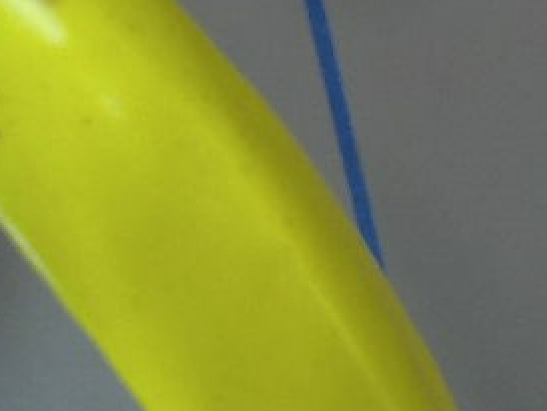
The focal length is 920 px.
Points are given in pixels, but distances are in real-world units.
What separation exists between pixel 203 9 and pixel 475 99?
13.9 centimetres

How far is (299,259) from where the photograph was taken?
110mm

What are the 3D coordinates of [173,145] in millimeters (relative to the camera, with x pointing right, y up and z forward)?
(-12, 7, 109)

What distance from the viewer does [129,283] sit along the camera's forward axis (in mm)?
113

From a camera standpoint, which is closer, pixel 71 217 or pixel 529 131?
pixel 71 217

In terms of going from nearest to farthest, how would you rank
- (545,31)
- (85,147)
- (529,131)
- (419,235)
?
(85,147), (545,31), (529,131), (419,235)

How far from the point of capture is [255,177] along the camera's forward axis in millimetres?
111

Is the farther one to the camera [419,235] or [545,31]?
[419,235]

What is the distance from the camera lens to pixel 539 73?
0.374 metres

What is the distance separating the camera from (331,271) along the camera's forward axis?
0.111m

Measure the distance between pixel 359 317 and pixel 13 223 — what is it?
0.045 m

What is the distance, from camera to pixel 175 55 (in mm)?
113

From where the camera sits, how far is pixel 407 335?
0.385ft

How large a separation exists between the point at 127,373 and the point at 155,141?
3.1 cm

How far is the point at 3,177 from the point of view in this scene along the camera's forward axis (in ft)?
0.377

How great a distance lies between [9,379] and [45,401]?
32mm

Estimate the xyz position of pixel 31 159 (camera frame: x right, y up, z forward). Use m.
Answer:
(-0.029, 0.006, 0.112)

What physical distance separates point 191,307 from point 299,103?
1.088 ft

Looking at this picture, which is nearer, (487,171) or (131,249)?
(131,249)

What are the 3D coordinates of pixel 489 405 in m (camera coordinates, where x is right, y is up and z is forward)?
(0.108, -0.100, 0.464)

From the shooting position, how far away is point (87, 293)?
0.380 ft

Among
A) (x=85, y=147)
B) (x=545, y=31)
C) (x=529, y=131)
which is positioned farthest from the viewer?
(x=529, y=131)

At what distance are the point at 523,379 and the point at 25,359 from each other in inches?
12.98
